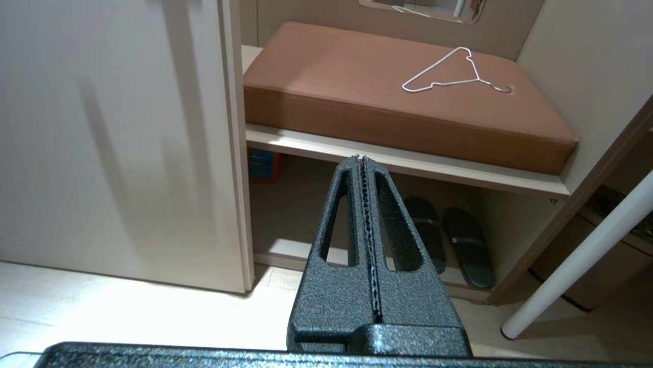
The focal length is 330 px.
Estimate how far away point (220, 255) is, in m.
0.754
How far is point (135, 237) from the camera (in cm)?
73.6
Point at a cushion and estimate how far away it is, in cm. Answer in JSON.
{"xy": [327, 74], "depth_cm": 69.6}
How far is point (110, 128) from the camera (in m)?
0.550
